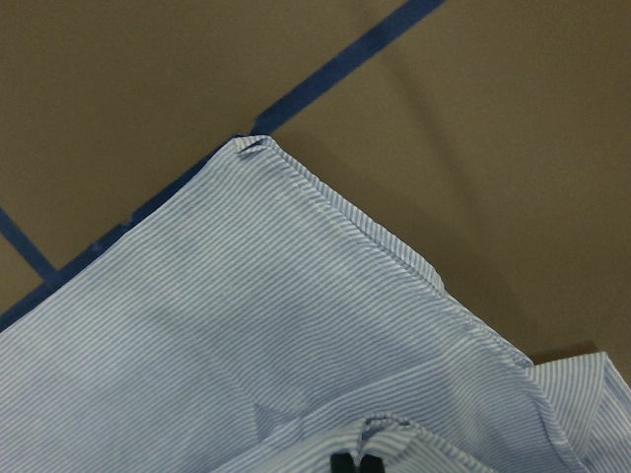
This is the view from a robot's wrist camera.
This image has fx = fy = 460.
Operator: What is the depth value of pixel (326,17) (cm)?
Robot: roughly 20.0 cm
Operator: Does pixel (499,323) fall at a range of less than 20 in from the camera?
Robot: yes
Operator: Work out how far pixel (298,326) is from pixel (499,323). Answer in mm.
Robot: roughly 100 mm
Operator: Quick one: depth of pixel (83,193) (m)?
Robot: roughly 0.227 m
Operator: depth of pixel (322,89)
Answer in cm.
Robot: roughly 20.7 cm
